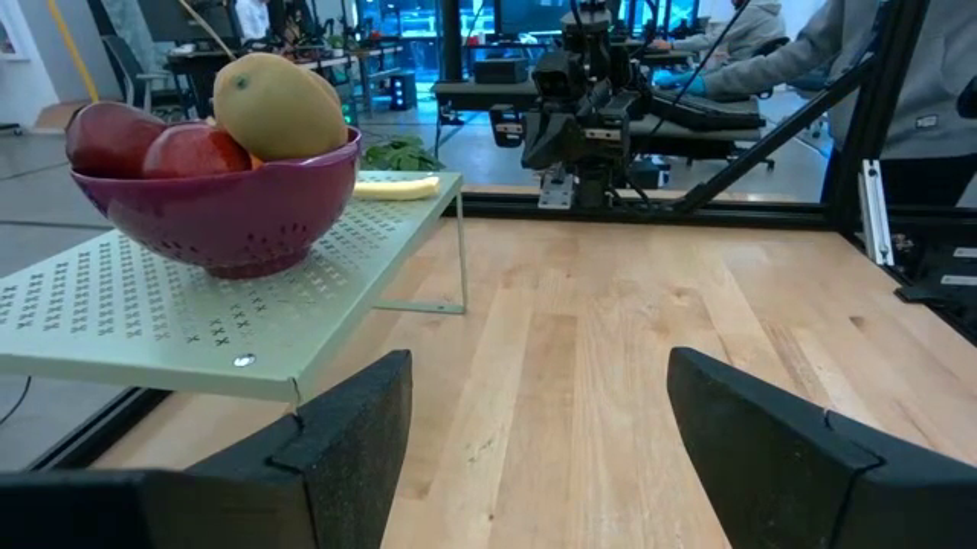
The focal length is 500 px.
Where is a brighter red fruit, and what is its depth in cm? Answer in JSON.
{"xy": [194, 151], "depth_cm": 22.8}
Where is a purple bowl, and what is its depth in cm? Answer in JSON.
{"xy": [238, 221], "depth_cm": 24.0}
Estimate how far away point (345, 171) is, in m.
0.26
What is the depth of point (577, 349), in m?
0.48
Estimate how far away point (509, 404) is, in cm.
41.1
